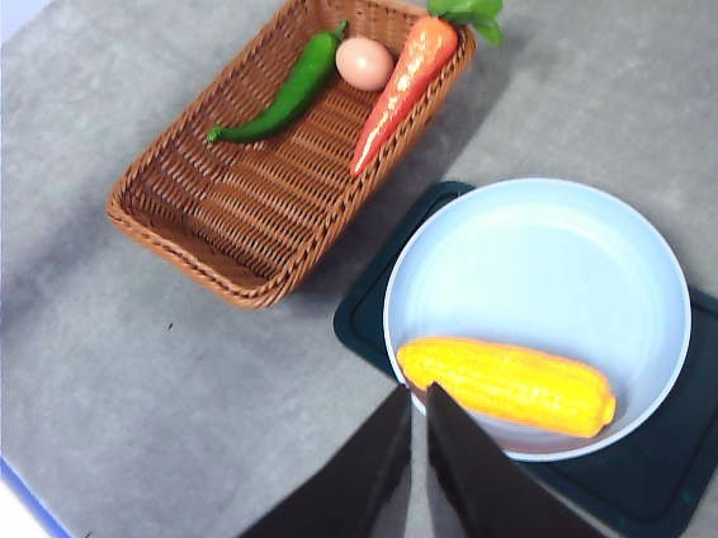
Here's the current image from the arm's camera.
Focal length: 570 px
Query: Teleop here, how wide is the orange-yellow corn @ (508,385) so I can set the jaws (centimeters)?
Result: About 4.6 cm, judging by the image.
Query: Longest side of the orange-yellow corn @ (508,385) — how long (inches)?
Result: Approximately 5.4 in.
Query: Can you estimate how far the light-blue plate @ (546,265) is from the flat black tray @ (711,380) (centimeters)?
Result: I get 12.8 cm.
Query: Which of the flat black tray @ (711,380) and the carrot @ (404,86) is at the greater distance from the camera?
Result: The farther one is the carrot.
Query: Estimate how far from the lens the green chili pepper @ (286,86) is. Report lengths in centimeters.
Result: Somewhere near 52.0 cm.
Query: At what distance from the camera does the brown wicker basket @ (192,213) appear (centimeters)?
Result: 50.6 cm from the camera.
